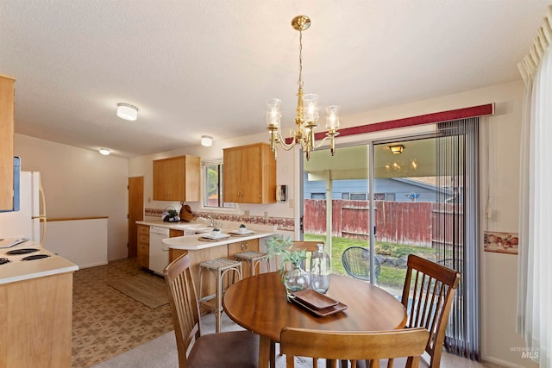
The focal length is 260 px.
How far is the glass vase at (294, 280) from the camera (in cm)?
161.5
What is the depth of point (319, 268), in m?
1.628
